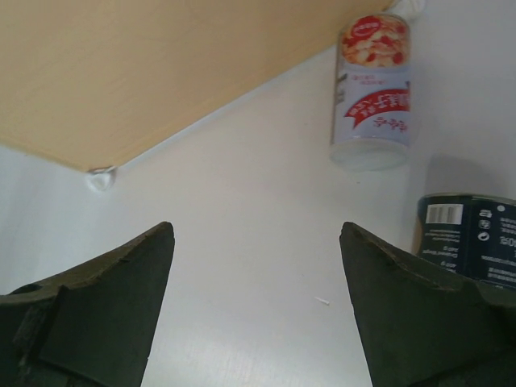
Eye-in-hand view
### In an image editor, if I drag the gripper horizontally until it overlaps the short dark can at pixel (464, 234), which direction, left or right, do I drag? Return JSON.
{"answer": "right"}

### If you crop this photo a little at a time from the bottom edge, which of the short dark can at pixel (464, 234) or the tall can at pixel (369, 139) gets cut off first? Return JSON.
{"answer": "the short dark can"}

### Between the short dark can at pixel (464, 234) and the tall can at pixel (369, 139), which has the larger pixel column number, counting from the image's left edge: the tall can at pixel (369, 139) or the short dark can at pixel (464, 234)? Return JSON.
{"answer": "the short dark can"}

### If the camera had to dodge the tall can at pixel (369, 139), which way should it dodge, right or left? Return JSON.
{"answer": "left"}

